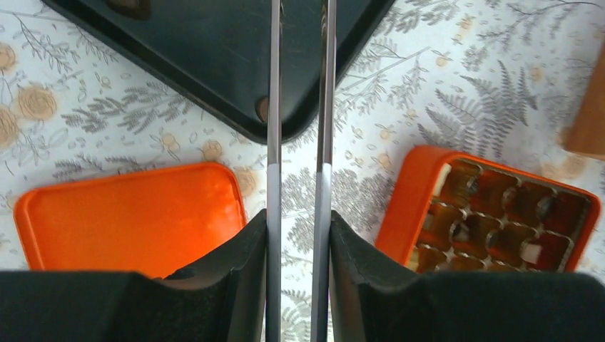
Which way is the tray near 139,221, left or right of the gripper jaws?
Left
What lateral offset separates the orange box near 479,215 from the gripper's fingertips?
Right: 17.3 centimetres
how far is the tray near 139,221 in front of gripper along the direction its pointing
6.4 centimetres
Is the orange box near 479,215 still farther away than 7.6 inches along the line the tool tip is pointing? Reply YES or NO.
NO
